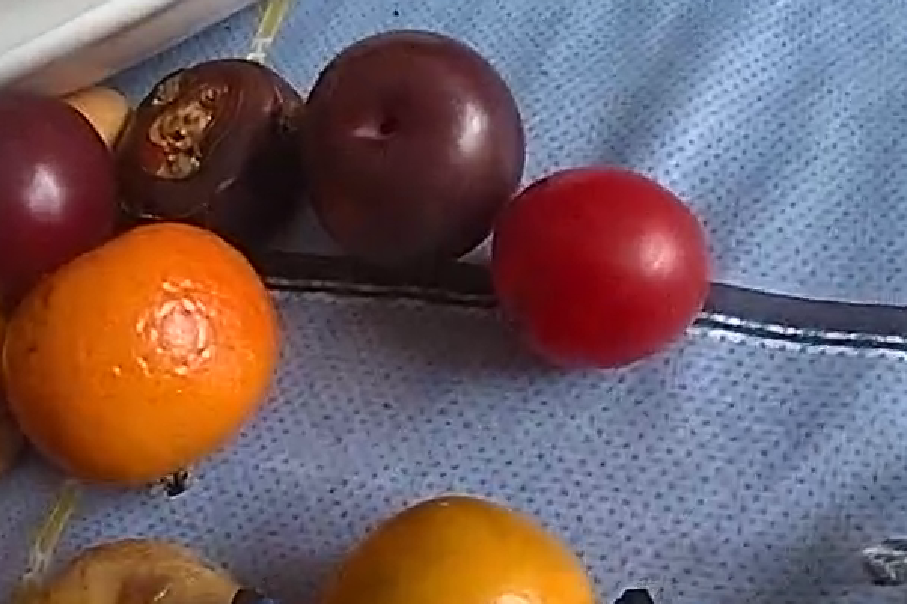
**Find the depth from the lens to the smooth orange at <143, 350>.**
132 mm

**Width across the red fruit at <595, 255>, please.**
32 mm

